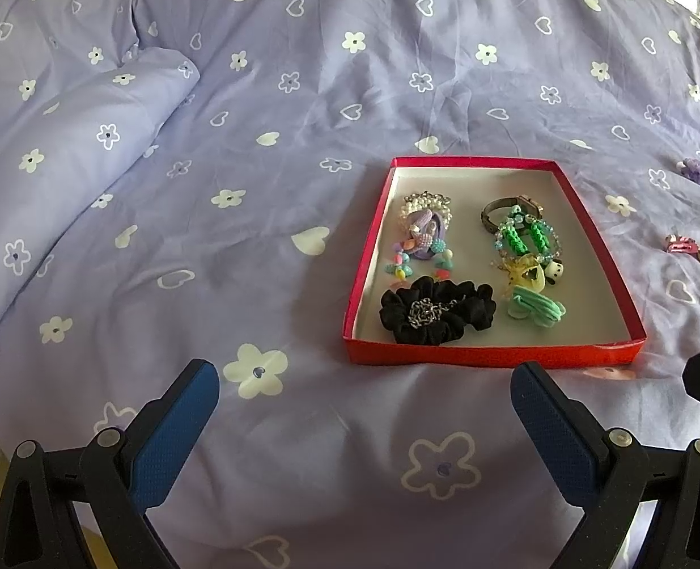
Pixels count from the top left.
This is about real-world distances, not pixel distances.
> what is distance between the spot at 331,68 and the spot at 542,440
62.1cm.
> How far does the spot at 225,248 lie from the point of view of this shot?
33.4cm.
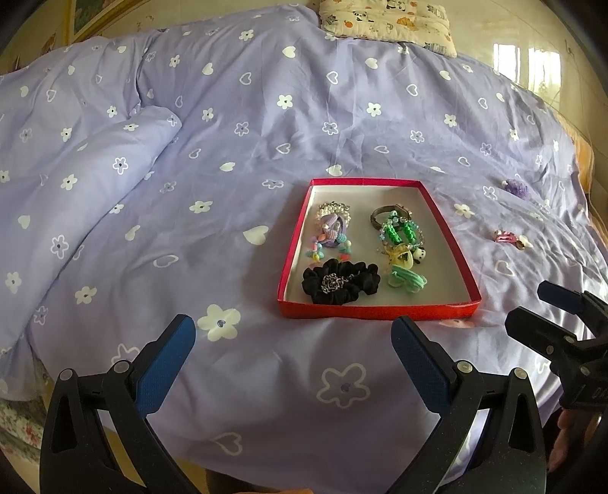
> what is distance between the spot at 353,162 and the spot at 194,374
49.9cm.
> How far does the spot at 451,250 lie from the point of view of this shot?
25.2cm.
